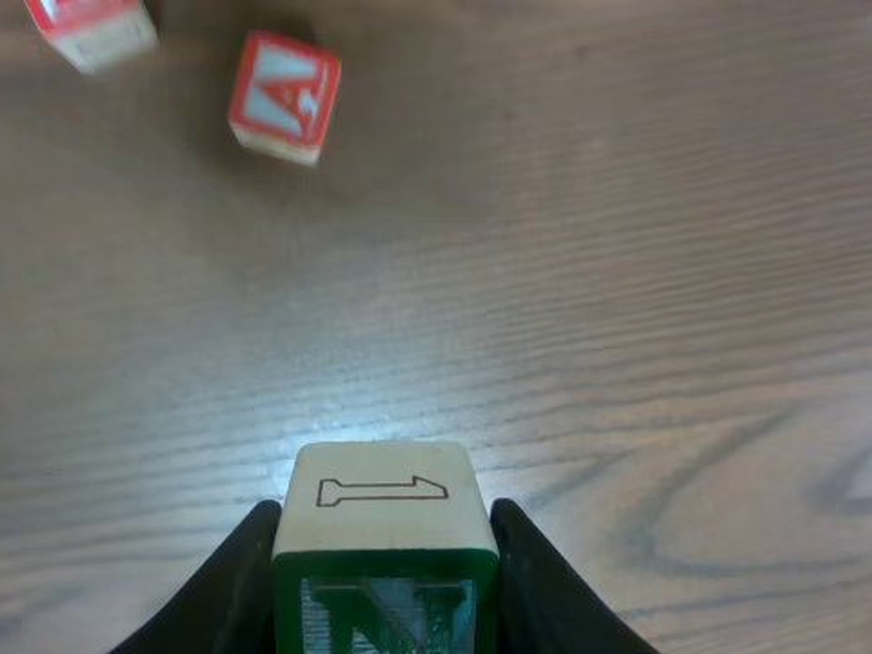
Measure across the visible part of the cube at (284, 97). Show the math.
Actual size ≈ 3.1 cm
Edge pixels: (235, 85), (331, 110)
Size in pixels = √((331 - 235)² + (110 - 85)²) = 99 px
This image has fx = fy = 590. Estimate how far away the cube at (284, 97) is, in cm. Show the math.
Depth = focal length · actual size / size in pixels = 590 · 3.1 / 99 = 18.5 cm
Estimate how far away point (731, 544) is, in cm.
26.2
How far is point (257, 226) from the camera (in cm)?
21.8
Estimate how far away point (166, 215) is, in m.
0.213
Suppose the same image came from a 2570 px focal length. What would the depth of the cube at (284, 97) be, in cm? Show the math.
Depth = focal length · actual size / size in pixels = 2570 · 3.1 / 99 = 80.5 cm
